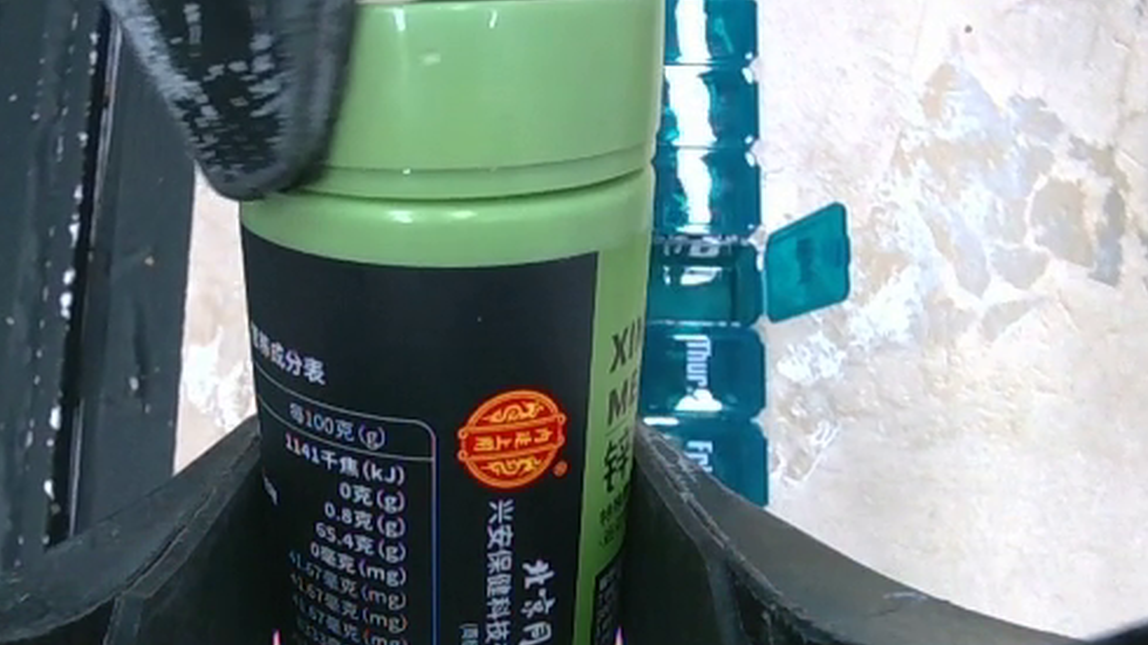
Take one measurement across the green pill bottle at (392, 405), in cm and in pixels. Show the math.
Actual size ≈ 4.6 cm
Opposite edges: (256, 395), (633, 423)
Size in the image = √((633 − 256)² + (423 − 395)²) = 378 px
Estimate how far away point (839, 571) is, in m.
0.086
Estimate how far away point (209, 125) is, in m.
0.086
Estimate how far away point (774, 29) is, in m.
0.324
